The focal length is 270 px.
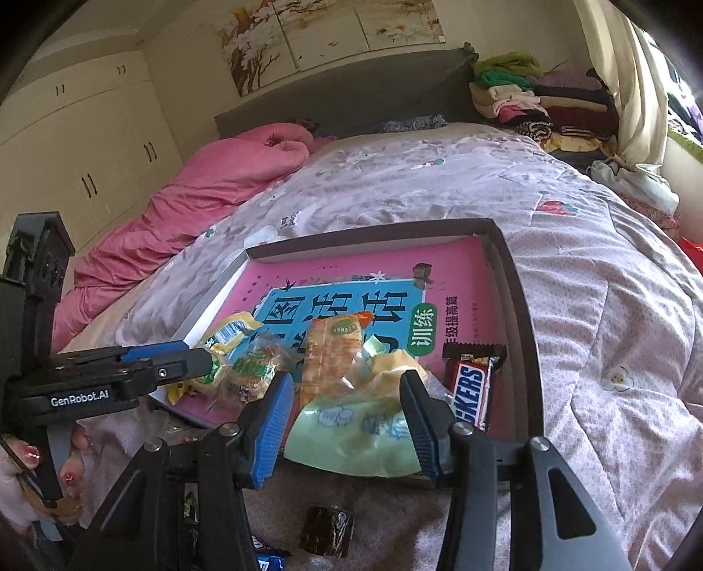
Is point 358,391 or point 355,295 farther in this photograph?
point 355,295

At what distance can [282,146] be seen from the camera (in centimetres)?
97.2

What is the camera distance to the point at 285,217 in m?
0.436

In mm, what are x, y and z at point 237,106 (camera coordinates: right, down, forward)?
(-998, -1808, 1767)

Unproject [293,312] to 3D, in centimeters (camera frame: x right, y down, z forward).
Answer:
(-5.2, 0.5, 25.3)

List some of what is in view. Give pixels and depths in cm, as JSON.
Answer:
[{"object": "soft green packet", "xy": [352, 435], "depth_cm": 11.5}]

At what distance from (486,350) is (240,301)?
25.9 centimetres

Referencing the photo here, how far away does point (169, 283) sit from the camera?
0.404 metres

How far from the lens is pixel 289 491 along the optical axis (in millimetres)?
133

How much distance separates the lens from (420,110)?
1.427 m

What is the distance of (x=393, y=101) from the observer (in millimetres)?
1451

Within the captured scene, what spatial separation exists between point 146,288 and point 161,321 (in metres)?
0.307

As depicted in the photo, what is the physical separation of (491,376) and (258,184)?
0.862 metres

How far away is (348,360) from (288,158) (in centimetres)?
90.7

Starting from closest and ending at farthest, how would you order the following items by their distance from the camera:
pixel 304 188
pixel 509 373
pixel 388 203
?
pixel 509 373
pixel 388 203
pixel 304 188

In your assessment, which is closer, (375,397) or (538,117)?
(375,397)

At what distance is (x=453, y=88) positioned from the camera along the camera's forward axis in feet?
4.178

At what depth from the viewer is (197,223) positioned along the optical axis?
0.640 meters
